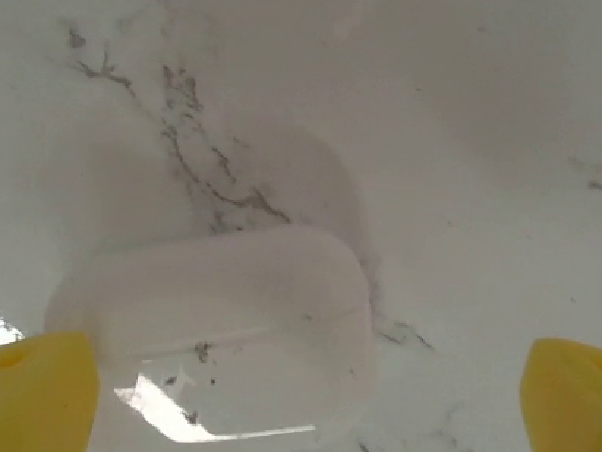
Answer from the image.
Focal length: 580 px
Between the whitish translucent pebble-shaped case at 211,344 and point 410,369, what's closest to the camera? The whitish translucent pebble-shaped case at 211,344 sits closer.
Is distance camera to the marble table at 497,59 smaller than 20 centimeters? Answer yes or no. Yes
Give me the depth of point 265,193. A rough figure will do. 11 centimeters.
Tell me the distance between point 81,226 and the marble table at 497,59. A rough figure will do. Close to 9 centimeters.
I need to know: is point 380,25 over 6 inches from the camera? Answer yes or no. No
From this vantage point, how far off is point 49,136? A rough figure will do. The camera is 11 centimeters from point 49,136.
